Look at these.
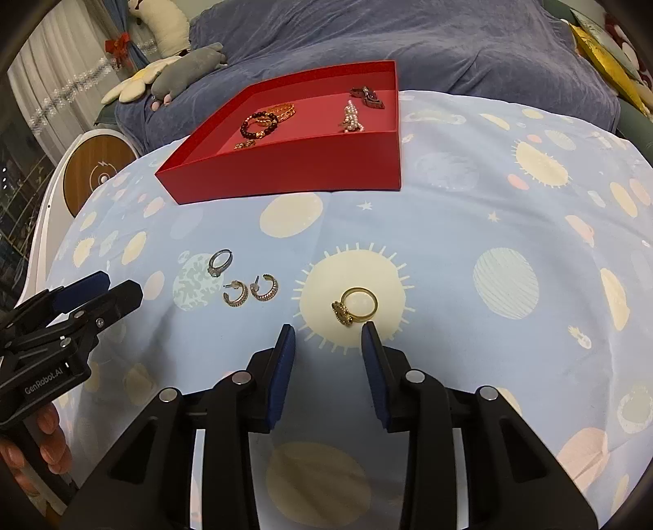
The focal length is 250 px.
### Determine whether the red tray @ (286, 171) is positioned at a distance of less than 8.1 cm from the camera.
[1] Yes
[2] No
2

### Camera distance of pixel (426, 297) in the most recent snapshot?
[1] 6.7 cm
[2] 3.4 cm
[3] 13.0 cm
3

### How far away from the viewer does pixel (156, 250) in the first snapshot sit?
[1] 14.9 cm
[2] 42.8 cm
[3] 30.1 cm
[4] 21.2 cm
4

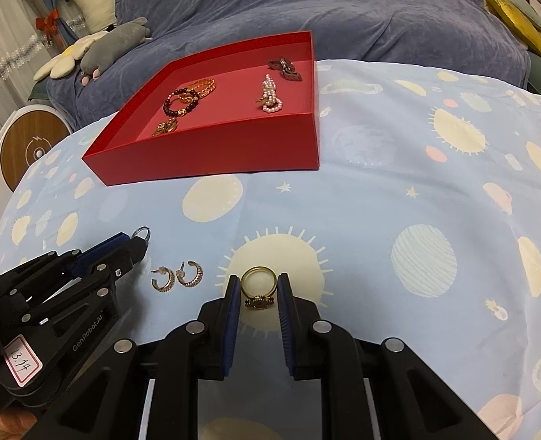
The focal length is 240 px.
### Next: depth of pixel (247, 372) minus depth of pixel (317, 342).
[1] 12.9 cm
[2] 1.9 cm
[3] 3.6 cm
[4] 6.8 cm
3

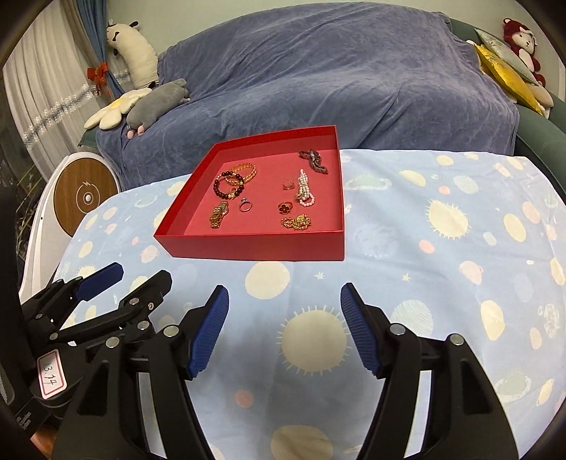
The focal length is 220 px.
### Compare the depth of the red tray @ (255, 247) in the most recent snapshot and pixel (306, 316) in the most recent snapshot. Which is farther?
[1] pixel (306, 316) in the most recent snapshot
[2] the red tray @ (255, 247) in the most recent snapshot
2

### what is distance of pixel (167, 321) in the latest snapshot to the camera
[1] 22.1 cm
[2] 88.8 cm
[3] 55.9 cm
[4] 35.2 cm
1

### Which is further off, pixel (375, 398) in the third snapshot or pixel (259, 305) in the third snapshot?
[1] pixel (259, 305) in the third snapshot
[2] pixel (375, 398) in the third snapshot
1

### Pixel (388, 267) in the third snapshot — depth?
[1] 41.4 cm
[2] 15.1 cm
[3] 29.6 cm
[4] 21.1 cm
4

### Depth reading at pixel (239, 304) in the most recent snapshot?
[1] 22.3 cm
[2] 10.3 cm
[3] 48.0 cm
1

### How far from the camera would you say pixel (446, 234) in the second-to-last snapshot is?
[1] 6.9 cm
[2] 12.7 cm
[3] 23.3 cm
2

